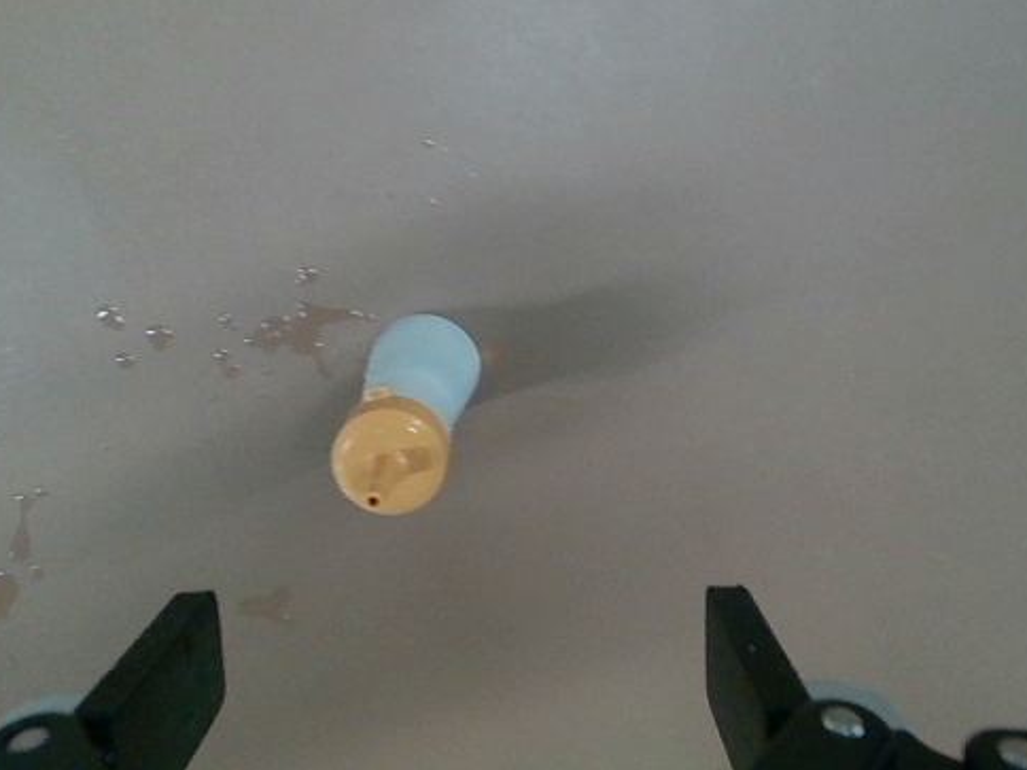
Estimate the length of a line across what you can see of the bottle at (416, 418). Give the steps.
Real span ≈ 4.5 cm
Endpoints: (362, 399), (450, 430)
Span in the image = √((450 - 362)² + (430 - 399)²) = 93 px
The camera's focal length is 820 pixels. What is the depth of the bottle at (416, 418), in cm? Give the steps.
Depth = focal length × real span / span in the image = 820 × 4.5 / 93 = 39.7 cm
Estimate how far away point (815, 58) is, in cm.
49.8
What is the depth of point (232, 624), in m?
0.57
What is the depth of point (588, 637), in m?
0.58
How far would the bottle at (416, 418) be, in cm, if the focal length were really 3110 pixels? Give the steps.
Depth = focal length × real span / span in the image = 3110 × 4.5 / 93 = 150.5 cm
